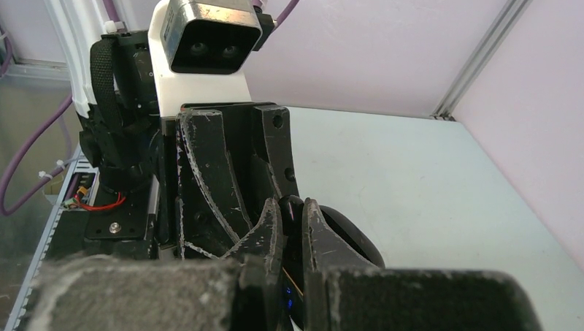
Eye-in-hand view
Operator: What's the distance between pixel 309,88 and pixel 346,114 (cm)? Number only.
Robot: 11.4
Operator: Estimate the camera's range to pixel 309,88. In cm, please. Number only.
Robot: 78.2
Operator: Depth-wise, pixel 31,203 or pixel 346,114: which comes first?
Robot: pixel 31,203
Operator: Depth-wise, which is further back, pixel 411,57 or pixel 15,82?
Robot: pixel 411,57
